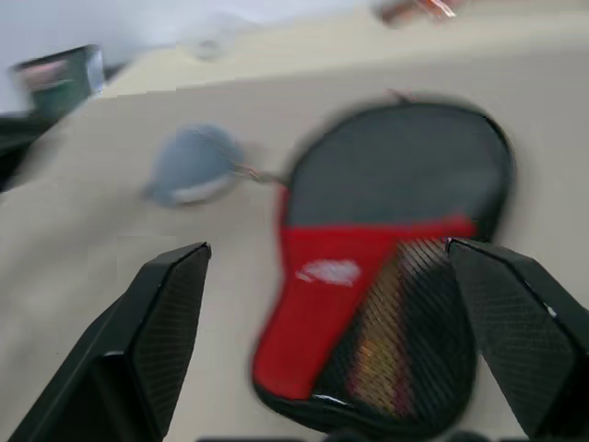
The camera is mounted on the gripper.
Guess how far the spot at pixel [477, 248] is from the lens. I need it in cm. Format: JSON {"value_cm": 9.1}
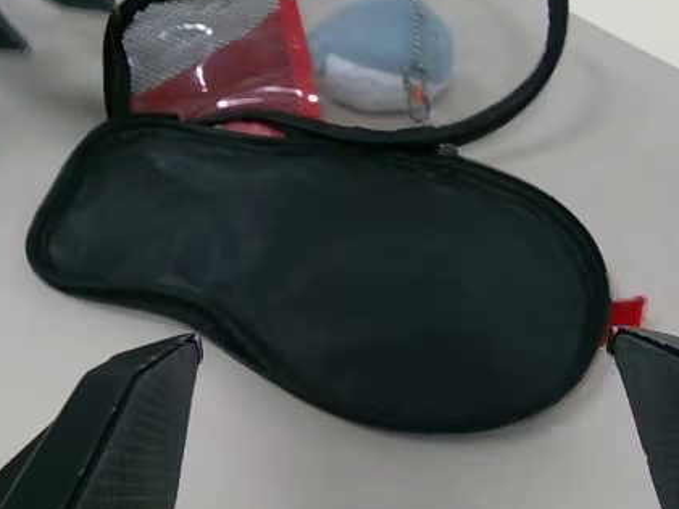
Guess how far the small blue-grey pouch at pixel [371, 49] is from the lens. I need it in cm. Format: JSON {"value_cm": 35.7}
